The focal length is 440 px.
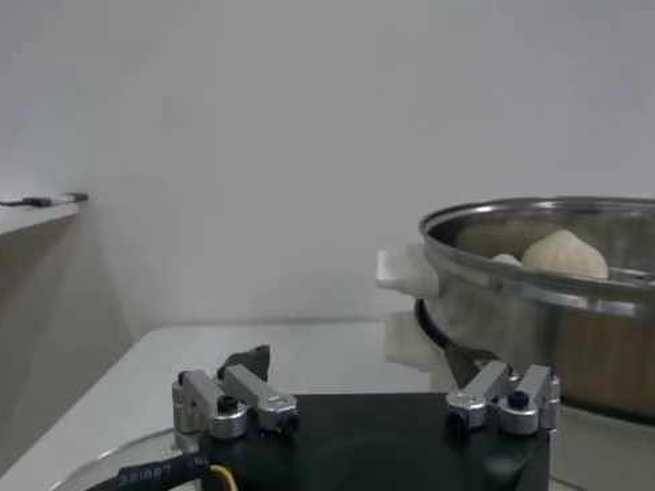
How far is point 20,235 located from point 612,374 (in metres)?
0.808

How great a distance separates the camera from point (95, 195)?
68.9 centimetres

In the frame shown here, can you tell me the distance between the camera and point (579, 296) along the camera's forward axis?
0.714 ft

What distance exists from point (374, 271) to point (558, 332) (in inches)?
18.39

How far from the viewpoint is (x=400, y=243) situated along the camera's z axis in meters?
0.681

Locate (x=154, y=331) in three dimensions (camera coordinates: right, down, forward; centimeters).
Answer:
(-27.7, 13.8, 70.4)

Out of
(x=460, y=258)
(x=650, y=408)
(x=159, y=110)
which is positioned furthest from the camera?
(x=159, y=110)

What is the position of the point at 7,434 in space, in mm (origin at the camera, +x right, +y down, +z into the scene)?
(-583, 344, 799)

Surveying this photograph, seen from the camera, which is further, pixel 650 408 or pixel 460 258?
pixel 460 258

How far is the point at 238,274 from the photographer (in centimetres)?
70.8

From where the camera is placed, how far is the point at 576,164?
63.4 centimetres

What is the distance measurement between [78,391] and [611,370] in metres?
0.825

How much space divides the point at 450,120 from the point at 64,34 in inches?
22.37

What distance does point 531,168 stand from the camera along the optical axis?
2.099 feet

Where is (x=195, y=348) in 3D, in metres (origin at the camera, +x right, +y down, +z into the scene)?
(-0.193, 0.151, 0.642)

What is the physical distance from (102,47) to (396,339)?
596mm

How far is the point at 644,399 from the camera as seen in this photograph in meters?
0.214

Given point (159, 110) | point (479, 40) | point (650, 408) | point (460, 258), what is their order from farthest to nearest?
point (159, 110) → point (479, 40) → point (460, 258) → point (650, 408)

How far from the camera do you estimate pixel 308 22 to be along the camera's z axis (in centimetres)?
61.0

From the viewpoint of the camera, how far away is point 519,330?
24.6 centimetres

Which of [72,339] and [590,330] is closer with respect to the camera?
[590,330]

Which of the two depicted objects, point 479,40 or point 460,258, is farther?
point 479,40

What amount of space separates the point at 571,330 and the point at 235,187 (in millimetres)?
539
